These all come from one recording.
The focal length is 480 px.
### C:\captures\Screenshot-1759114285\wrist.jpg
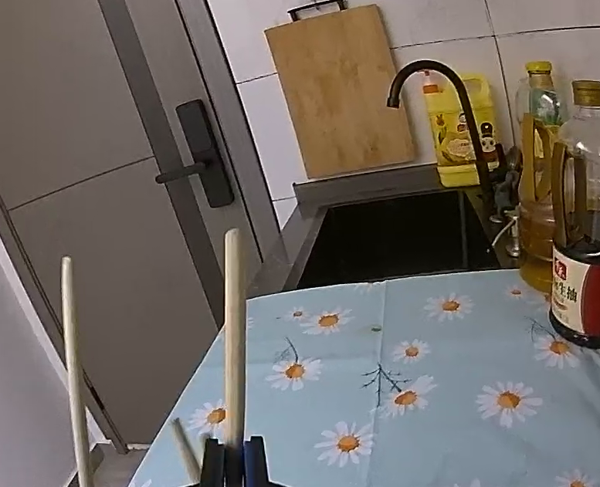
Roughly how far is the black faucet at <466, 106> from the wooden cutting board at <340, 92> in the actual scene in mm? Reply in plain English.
Best guess: 290 mm.
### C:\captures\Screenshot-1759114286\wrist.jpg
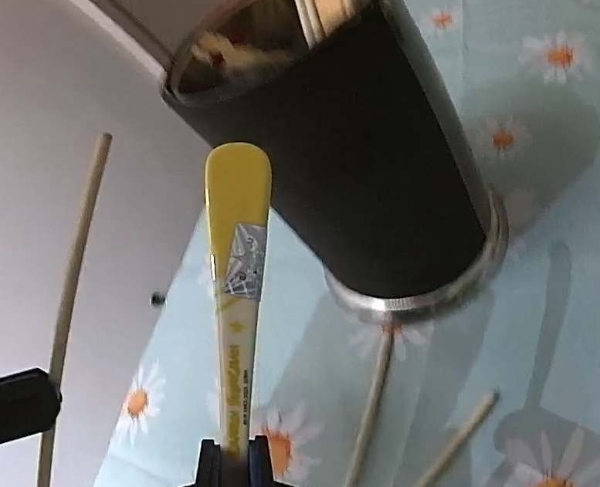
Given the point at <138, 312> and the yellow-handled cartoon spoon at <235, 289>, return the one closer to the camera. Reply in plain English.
The yellow-handled cartoon spoon at <235, 289> is in front.
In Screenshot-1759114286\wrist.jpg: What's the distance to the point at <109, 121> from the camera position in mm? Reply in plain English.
The camera is 1522 mm from the point at <109, 121>.
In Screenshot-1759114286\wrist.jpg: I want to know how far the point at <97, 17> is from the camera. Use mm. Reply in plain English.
It's 1450 mm away.
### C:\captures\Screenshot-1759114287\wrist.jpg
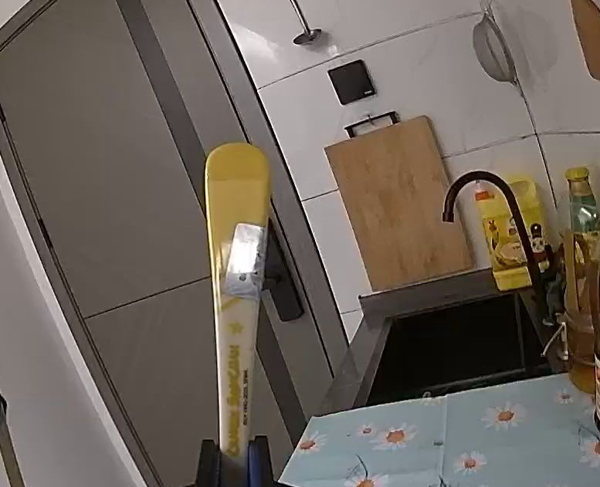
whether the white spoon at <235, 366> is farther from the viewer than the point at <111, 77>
No
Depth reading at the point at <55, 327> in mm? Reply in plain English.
1506 mm, roughly.
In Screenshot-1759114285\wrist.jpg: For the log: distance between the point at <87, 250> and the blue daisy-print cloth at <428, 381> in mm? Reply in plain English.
Best guess: 1207 mm.
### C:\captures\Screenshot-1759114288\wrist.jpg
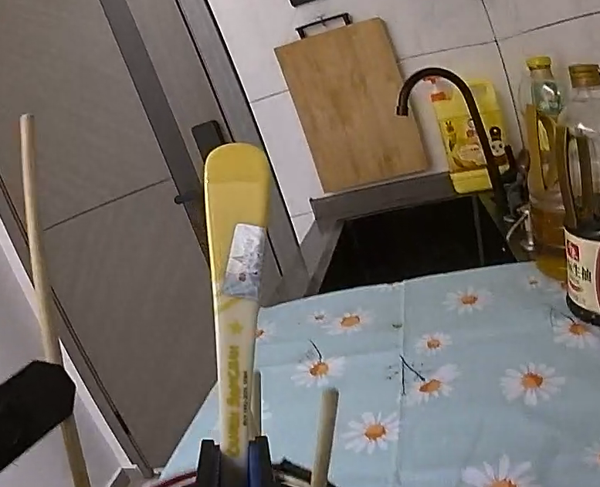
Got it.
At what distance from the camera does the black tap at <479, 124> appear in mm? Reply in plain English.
Around 870 mm.
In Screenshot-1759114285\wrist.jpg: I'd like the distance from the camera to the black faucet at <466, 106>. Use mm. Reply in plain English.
Approximately 846 mm.
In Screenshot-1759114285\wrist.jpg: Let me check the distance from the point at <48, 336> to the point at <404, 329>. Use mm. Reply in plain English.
Estimated: 1417 mm.
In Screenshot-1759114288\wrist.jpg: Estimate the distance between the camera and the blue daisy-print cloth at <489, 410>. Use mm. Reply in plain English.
366 mm, roughly.
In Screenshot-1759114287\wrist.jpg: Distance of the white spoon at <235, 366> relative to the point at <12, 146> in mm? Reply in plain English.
Straight line: 1669 mm.
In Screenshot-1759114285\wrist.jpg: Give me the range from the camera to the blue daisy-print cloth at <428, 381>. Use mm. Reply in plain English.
Roughly 439 mm.
